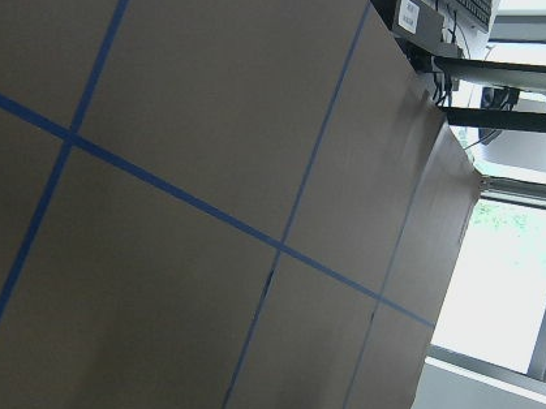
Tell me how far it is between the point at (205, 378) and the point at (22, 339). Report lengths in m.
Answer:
0.293m
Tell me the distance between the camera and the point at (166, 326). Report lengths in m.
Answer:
0.694m
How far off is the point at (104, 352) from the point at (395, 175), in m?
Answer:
0.682m
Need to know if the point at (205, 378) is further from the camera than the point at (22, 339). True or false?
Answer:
True
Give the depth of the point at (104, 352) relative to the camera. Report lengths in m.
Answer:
0.624m
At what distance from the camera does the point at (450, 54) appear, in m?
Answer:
1.301m
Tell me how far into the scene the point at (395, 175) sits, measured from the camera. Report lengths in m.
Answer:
1.132m
